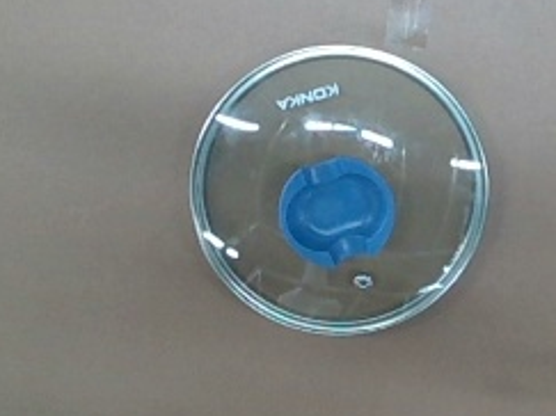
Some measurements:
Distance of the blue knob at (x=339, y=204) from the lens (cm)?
46.8 cm
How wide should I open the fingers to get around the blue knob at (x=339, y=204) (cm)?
6.0 cm
